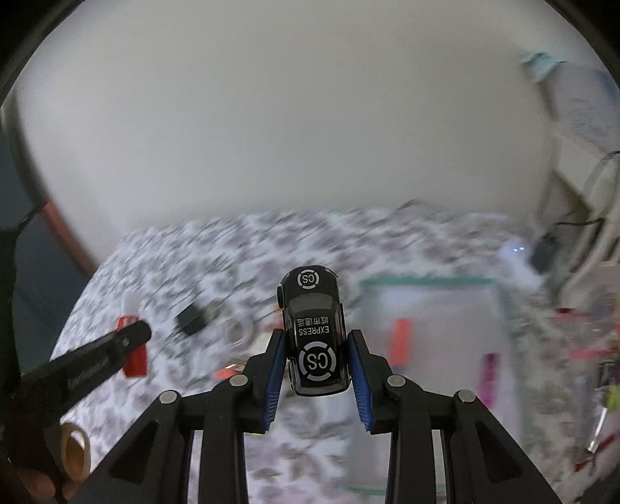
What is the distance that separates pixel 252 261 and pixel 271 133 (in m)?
0.283

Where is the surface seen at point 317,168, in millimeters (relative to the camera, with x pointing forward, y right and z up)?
(497, 7, 233)

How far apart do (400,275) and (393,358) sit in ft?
0.552

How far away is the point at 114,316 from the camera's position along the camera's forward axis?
0.427m

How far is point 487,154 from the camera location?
37.6 cm

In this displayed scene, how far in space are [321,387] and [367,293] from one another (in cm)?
26.6

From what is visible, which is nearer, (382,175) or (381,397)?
(381,397)

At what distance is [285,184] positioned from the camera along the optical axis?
0.538 metres

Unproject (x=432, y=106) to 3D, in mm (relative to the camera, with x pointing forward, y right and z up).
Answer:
(341, 232, 329)

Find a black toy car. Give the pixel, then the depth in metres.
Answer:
(312, 328), 0.110 metres

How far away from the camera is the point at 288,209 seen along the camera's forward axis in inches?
22.77

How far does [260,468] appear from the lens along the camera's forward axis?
0.708 ft

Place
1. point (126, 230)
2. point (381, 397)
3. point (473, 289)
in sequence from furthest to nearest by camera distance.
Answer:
point (126, 230) → point (473, 289) → point (381, 397)

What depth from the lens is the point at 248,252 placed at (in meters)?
0.482

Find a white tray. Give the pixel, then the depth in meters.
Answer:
(426, 282), 0.344 meters

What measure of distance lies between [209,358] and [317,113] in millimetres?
492

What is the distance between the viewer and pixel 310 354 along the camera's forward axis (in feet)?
0.353

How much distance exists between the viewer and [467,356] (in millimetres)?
265

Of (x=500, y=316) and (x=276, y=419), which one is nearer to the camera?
(x=276, y=419)

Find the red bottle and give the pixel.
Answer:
(133, 355)
